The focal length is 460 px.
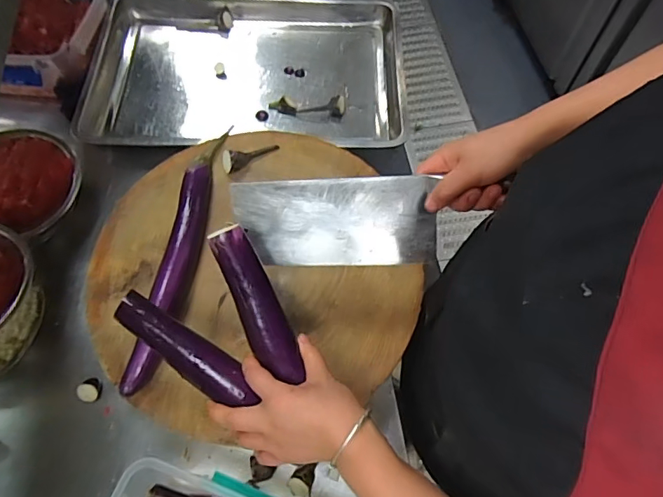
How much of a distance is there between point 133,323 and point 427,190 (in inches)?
13.49

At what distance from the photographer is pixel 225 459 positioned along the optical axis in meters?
0.639

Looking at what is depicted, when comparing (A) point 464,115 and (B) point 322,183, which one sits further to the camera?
(A) point 464,115

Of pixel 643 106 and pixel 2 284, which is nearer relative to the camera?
pixel 643 106

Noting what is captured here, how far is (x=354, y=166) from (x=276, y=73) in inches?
13.16

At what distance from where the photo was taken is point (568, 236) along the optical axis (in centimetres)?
25.6

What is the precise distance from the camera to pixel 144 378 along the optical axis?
1.878 feet

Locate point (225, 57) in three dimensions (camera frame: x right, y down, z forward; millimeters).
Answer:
(-220, -397, 959)

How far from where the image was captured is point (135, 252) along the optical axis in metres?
0.677

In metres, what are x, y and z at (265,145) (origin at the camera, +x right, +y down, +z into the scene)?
(-0.107, -0.167, 0.747)

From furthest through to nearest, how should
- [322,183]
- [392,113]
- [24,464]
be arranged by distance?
1. [392,113]
2. [24,464]
3. [322,183]

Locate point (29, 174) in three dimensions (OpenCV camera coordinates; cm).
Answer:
(-48.2, -11.8, 73.7)

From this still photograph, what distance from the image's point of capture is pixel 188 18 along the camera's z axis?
3.216 feet

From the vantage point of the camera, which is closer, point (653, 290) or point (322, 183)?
point (653, 290)

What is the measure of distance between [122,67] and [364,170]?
24.80 inches

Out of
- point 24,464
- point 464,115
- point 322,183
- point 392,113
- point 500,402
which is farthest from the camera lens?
point 464,115

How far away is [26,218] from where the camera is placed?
28.35 inches

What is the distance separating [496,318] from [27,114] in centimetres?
101.1

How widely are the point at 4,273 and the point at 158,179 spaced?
253 millimetres

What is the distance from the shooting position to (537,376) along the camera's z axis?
240 millimetres

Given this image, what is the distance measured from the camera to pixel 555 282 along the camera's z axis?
0.818ft

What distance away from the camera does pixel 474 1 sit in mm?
2169

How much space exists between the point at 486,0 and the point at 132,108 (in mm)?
1917
